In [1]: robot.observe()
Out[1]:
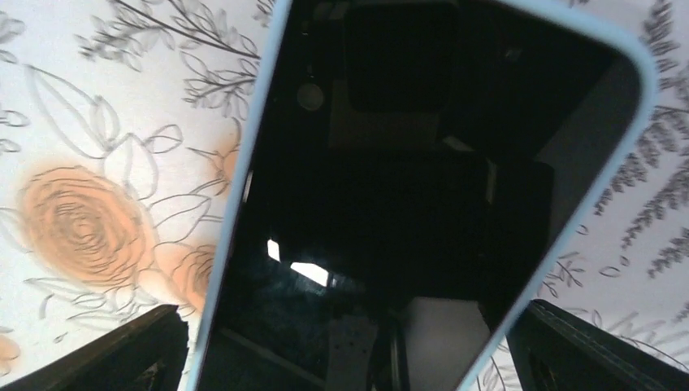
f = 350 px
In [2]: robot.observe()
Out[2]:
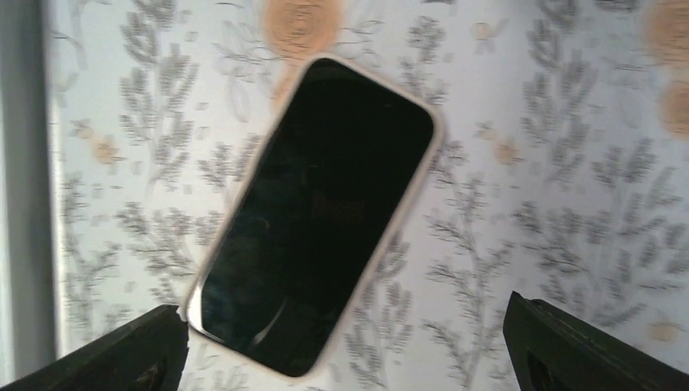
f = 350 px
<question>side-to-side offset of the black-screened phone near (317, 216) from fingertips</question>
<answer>About 0.019 m left.</answer>
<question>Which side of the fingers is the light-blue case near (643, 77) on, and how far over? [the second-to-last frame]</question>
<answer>Roughly 0.059 m right for the light-blue case near (643, 77).</answer>
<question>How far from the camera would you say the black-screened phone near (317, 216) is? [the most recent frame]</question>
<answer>Close to 0.177 m.</answer>
